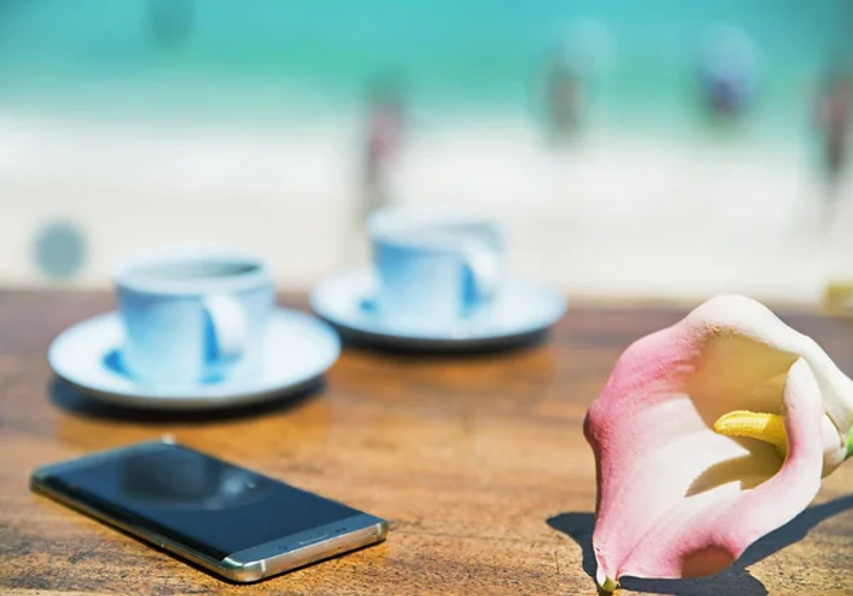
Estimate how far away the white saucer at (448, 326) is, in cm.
93.1
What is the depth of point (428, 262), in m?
0.90
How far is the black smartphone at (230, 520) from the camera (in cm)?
55.4
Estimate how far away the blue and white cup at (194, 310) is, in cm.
74.0
